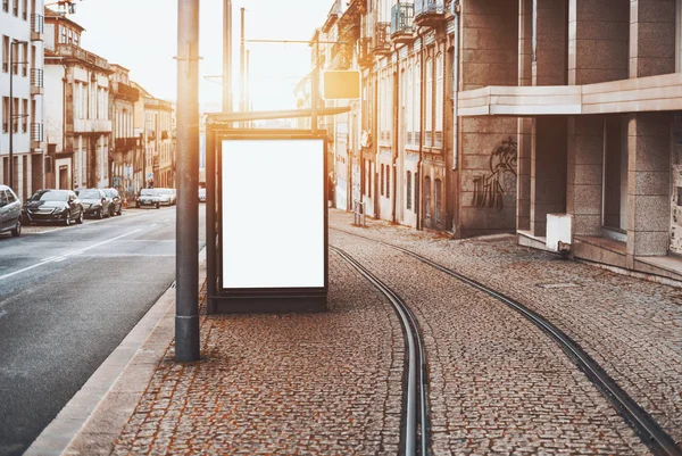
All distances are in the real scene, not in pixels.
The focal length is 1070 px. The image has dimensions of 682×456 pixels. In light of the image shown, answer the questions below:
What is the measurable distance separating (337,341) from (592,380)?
3.07m

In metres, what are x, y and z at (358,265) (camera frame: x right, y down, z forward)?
(0.34, 0.73, 20.69)

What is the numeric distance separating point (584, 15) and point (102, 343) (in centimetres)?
1285

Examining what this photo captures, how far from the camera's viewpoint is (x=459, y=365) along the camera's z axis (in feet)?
32.8

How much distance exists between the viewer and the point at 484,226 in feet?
96.3

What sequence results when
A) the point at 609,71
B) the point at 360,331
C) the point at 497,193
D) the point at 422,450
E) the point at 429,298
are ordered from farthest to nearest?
the point at 497,193 → the point at 609,71 → the point at 429,298 → the point at 360,331 → the point at 422,450

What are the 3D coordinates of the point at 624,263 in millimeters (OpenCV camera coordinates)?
(4907, 610, 18453)

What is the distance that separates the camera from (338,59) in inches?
2608

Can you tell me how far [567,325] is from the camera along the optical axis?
12.5 meters

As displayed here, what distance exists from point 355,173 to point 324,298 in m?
27.3

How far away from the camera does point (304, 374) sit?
9.51m

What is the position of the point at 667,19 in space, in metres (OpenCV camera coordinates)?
(5.43, -3.46, 17.72)

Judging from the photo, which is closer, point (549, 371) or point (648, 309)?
point (549, 371)

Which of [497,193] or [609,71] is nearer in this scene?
[609,71]

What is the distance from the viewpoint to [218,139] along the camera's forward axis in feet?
42.1

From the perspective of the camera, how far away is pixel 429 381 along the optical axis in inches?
364

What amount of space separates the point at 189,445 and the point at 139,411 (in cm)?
110

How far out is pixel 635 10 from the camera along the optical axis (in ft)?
58.4

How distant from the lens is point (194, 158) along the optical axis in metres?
10.1

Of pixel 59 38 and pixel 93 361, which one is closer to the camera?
pixel 93 361

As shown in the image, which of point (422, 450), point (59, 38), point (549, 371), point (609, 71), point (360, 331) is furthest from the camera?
point (59, 38)

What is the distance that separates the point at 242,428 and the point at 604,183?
15173 millimetres

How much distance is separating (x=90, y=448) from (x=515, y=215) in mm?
23403
